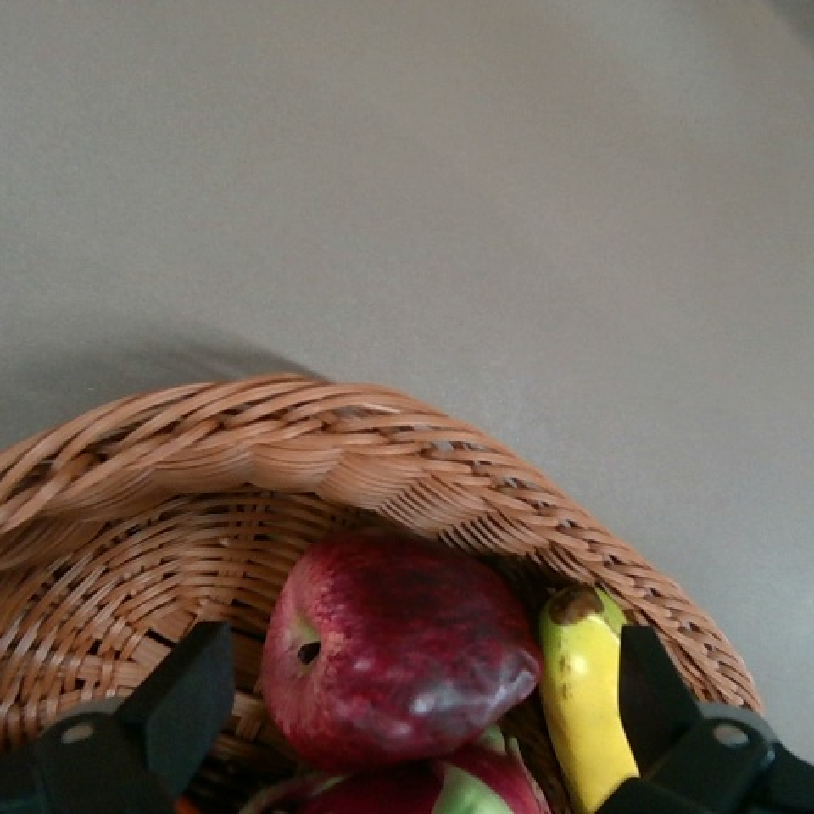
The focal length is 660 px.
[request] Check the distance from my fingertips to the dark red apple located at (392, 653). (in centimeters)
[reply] 2.0
